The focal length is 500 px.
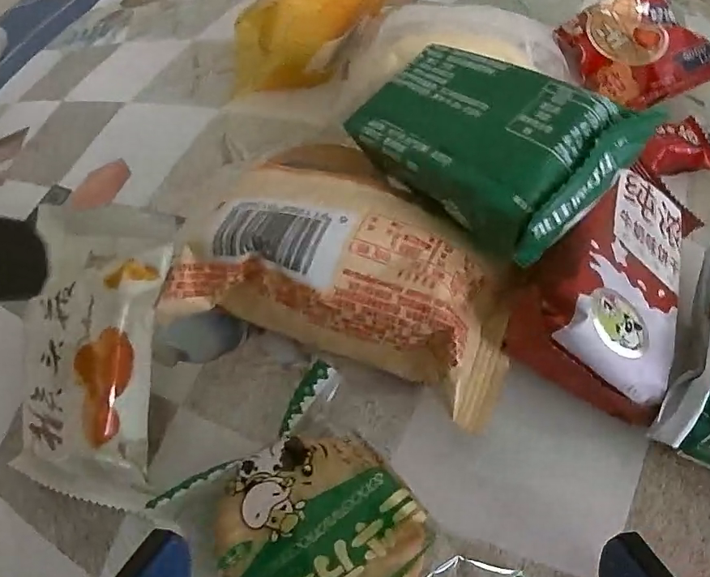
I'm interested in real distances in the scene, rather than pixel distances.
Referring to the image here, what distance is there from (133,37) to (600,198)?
31.3 centimetres

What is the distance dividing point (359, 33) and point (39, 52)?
32.1 centimetres

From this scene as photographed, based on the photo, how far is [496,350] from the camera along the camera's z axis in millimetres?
120

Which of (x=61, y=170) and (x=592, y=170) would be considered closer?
(x=592, y=170)

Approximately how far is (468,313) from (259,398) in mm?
66

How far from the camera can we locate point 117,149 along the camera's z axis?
0.217 m

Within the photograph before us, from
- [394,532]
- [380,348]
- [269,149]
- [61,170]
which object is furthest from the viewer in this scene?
[61,170]

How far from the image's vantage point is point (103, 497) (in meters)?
0.125

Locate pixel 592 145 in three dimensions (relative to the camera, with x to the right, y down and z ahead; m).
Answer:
(0.051, -0.034, 0.099)

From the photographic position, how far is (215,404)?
0.466 feet

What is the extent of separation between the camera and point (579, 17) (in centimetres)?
18.4

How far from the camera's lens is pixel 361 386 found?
139 millimetres

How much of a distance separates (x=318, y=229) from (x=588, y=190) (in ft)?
0.215

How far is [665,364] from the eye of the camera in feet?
0.346

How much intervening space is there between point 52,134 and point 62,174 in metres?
0.050

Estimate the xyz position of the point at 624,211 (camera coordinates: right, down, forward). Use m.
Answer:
(0.070, -0.023, 0.118)

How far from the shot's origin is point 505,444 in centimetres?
12.5

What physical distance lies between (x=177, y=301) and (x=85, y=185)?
4.72 inches

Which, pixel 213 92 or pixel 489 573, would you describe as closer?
pixel 489 573

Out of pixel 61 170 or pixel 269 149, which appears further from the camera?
pixel 61 170

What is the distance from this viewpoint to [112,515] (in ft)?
0.418

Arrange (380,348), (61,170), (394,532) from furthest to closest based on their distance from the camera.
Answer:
(61,170) → (380,348) → (394,532)

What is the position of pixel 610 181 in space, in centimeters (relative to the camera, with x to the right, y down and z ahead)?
(6.1, -2.9, 10.9)
